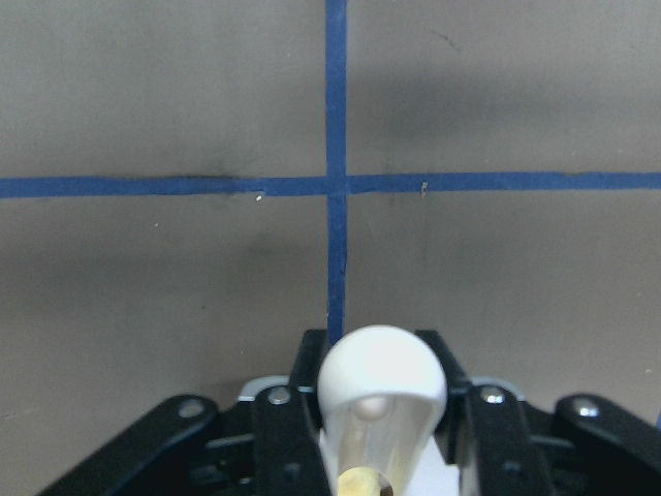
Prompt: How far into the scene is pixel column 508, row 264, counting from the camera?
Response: Around 27.1 cm.

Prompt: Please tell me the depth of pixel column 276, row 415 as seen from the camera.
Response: Around 9.6 cm.

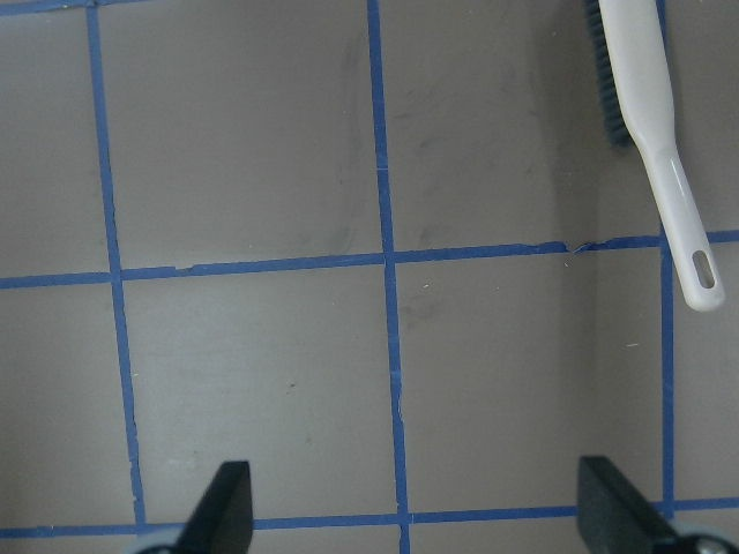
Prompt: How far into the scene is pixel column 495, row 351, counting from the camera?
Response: Around 47.5 cm.

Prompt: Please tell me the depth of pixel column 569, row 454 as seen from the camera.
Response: Around 48.1 cm.

